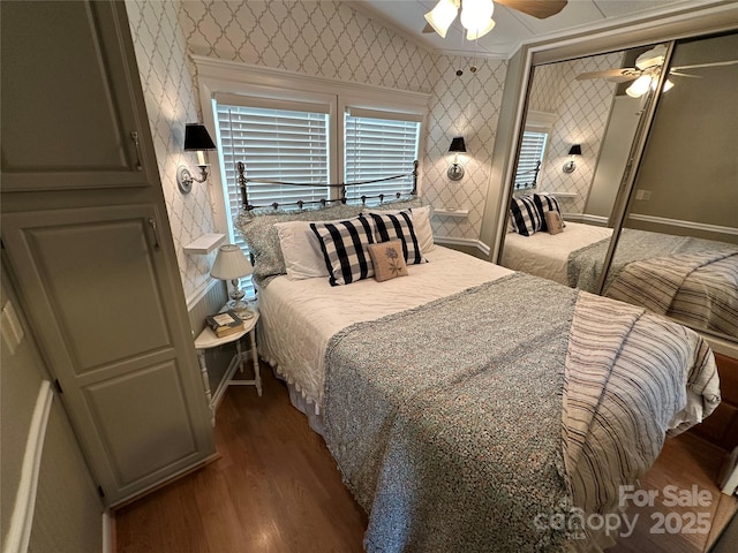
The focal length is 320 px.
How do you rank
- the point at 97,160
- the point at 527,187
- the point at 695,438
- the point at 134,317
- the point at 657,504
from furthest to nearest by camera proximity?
the point at 527,187 → the point at 695,438 → the point at 657,504 → the point at 134,317 → the point at 97,160

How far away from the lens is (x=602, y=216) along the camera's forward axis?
235 centimetres

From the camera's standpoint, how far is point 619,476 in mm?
1017

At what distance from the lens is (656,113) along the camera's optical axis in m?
1.98

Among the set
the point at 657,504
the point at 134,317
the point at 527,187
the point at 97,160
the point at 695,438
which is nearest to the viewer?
the point at 97,160

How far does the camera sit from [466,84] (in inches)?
117

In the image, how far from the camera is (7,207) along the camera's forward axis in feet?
3.23

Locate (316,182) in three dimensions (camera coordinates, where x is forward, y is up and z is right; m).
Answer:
(2.64, 0.78, -0.43)

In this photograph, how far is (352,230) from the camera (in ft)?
7.31

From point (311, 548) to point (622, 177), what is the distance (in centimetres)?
283

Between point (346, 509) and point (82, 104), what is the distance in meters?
1.92

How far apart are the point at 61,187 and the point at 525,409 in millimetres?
1687

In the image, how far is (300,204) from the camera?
257cm

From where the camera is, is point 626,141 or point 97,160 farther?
point 626,141

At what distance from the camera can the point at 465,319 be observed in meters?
1.66

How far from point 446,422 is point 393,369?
302 mm

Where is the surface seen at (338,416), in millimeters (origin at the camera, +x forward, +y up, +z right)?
(1473, -646, -141)

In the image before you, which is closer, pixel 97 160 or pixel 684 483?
pixel 97 160

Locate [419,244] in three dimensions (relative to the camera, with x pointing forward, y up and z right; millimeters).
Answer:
(2617, 260, 411)

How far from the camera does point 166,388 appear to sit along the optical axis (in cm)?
147

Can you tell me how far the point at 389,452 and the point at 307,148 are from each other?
220cm

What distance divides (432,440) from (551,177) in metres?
2.51

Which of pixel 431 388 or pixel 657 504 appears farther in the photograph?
pixel 657 504
